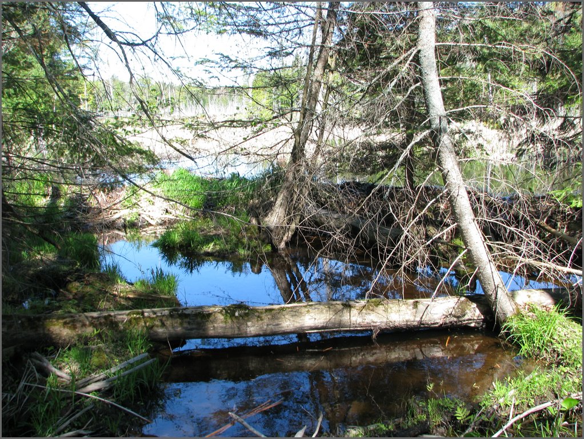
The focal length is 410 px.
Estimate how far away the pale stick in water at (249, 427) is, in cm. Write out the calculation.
Opposite edges: (228, 412), (265, 437)
Physical span ≈ 36.3 cm
Span in pixels = √((265 − 228)² + (437 − 412)²) = 45 px
Distance = focal length × physical span ÷ span in pixels = 410 × 36.3 ÷ 45 = 330.7 cm
